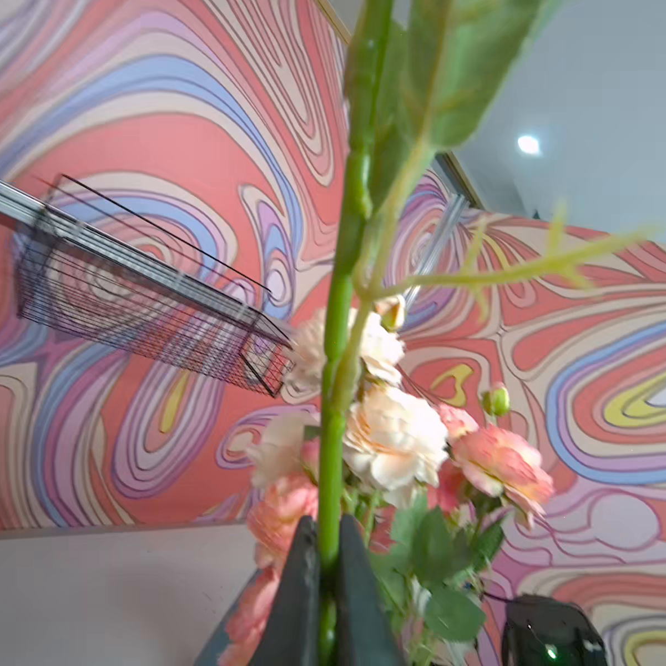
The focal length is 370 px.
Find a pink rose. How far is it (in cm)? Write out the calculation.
Position in the image: (290, 500)
Endpoints: (255, 554), (307, 476)
Size in the image = √((307 - 255)² + (554 - 476)²) = 94 px
Real size ≈ 5.8 cm
Depth = focal length · real size / size in the image = 370 · 5.8 / 94 = 22.8 cm
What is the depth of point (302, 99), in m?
0.68
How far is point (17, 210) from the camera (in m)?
0.45
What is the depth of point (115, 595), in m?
0.58
